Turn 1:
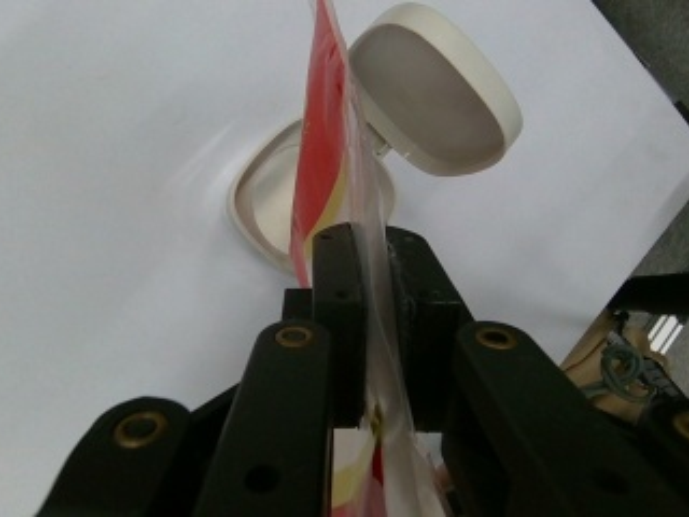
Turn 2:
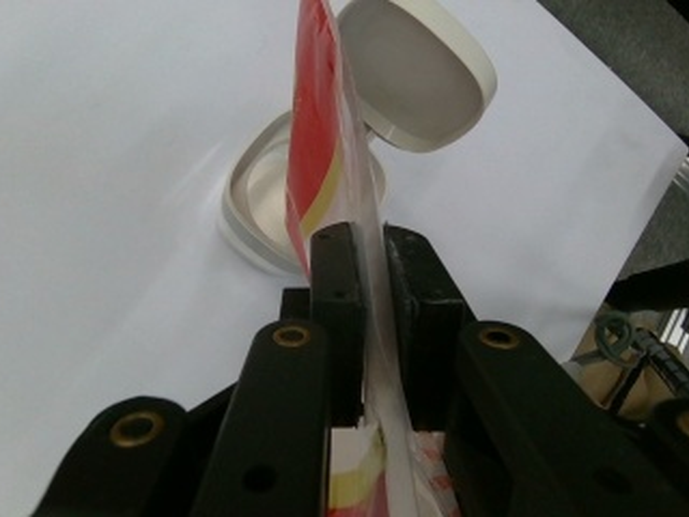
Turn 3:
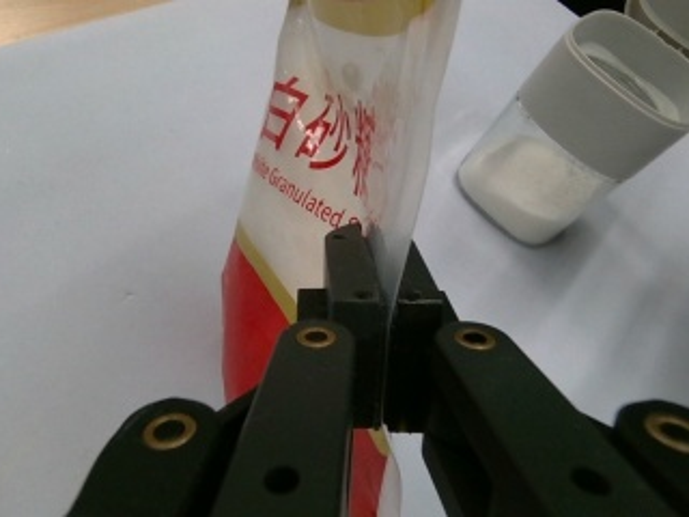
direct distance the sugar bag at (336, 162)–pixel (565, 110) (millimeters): 155
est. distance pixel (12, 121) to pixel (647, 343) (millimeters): 368
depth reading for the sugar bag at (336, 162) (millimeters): 123
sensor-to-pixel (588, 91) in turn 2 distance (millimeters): 416
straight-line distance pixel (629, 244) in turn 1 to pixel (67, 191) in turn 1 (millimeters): 438
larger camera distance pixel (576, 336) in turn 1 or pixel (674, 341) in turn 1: pixel (674, 341) in turn 1
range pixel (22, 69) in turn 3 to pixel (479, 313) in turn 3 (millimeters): 275
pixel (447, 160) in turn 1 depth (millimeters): 217
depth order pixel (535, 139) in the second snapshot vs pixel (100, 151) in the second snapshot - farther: pixel (535, 139) in the second snapshot
